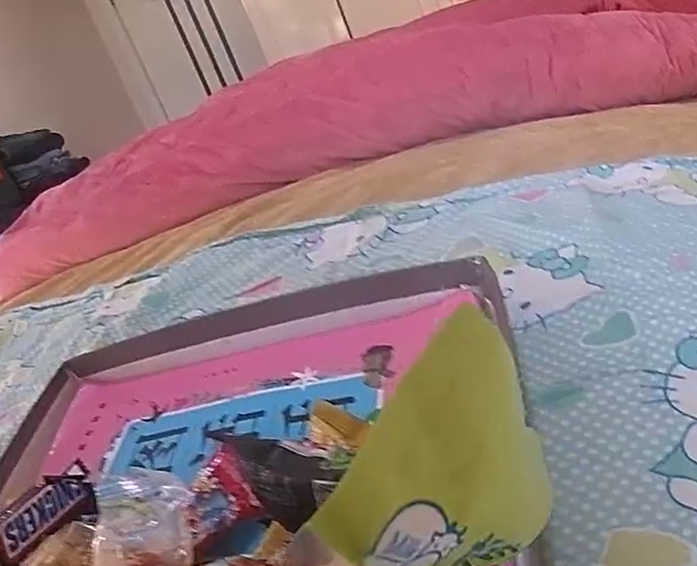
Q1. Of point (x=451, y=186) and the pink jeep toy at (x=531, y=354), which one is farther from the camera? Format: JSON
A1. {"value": null}

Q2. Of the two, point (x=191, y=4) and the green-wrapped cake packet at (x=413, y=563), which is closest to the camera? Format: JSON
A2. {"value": "green-wrapped cake packet at (x=413, y=563)"}

